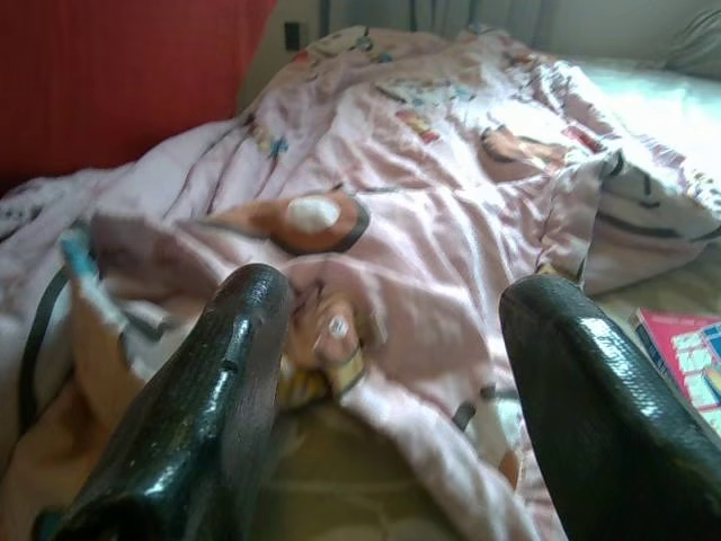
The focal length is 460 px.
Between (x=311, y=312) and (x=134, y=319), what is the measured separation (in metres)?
0.11

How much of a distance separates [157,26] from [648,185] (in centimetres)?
51.1

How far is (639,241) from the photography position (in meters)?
0.46

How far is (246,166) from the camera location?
1.758ft

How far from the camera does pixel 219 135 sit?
0.61 m

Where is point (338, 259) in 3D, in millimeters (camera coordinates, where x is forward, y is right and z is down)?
(316, -15, -7)

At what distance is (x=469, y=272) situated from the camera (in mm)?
379

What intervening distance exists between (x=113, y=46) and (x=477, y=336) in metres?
0.40

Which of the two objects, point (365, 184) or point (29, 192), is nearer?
point (29, 192)

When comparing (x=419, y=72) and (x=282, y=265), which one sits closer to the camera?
(x=282, y=265)

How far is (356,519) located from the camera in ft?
0.91

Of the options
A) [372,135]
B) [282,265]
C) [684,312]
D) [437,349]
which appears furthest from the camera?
[372,135]

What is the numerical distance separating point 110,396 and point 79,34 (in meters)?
0.30

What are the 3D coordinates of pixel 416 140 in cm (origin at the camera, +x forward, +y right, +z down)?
(68.5, 8.7, -19.8)

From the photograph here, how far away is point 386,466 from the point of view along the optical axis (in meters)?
0.29

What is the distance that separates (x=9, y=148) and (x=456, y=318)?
37.8 centimetres

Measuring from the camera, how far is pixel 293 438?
0.989ft

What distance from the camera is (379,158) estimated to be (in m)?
0.63

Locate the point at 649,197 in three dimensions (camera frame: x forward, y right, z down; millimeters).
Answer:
(449, 294, -73)

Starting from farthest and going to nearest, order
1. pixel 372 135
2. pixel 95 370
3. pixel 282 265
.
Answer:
pixel 372 135
pixel 282 265
pixel 95 370

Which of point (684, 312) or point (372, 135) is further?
point (372, 135)

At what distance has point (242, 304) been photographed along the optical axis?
81mm
